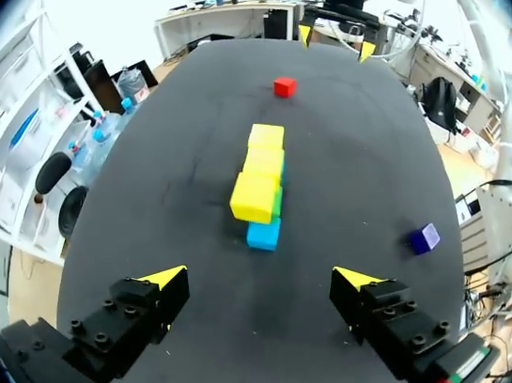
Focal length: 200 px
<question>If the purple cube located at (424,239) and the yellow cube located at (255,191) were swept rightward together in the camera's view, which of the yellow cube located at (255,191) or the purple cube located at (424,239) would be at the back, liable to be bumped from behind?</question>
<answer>The yellow cube</answer>
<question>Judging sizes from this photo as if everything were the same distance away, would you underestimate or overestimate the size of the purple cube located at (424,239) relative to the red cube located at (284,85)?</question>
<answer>Overestimate</answer>
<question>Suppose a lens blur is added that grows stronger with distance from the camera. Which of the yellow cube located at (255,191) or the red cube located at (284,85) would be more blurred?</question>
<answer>The red cube</answer>
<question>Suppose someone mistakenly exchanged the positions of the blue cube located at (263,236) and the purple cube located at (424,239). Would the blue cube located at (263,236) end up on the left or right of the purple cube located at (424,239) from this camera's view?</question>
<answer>Right</answer>
